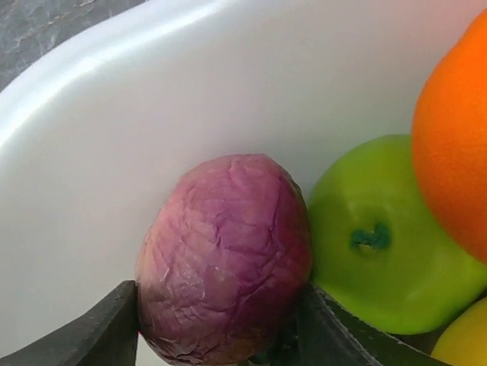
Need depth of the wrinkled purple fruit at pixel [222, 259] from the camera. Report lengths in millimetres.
It's 120 mm away.
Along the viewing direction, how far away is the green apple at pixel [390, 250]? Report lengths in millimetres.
Somewhere near 139 mm.
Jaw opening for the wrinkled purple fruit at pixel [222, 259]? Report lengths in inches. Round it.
About 2 in across.
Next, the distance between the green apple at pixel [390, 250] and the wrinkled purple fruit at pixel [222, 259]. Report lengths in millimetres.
I get 58 mm.
